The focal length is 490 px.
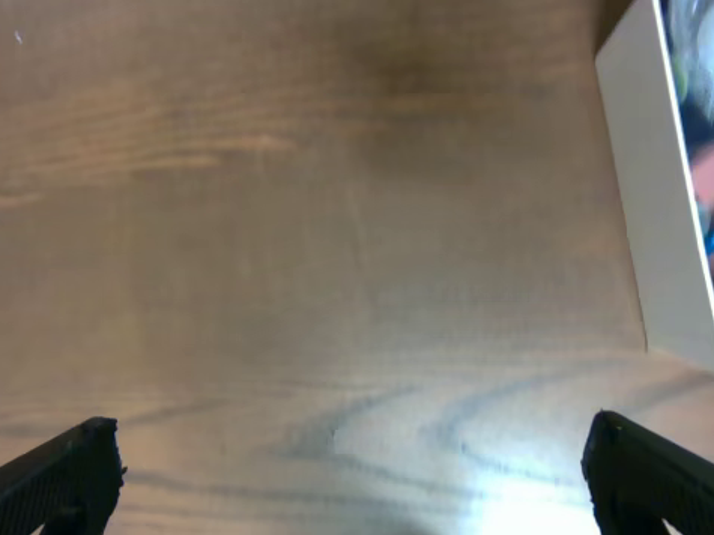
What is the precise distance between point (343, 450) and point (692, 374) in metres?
0.23

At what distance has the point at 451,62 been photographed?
13.26 inches

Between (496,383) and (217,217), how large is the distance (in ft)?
0.77

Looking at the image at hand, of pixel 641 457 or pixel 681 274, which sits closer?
pixel 641 457

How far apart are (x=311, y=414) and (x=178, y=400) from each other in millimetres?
107

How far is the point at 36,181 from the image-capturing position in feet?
1.29

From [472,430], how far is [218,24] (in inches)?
13.78

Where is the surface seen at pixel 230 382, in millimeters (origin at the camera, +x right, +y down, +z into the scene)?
(-95, 86, 363)

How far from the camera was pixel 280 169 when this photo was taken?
357 mm

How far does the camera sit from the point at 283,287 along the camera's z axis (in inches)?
14.02

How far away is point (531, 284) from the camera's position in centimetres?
32.6

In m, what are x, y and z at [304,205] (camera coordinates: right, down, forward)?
(-0.038, -0.045, 0.354)

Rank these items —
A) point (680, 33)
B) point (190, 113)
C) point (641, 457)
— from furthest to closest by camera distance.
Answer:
point (190, 113), point (680, 33), point (641, 457)

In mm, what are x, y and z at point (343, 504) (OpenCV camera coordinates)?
(-10, 169, 347)

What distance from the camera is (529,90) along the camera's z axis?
1.075ft

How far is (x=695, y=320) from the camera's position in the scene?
9.63 inches

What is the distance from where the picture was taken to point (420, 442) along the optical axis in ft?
1.11

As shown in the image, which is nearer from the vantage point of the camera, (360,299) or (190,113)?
(360,299)

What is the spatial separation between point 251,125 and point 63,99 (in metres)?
0.17

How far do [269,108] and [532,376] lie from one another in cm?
26.4

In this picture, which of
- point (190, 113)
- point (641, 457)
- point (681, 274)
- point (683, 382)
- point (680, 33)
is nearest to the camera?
point (641, 457)

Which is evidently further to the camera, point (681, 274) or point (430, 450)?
point (430, 450)

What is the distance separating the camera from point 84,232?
386 millimetres
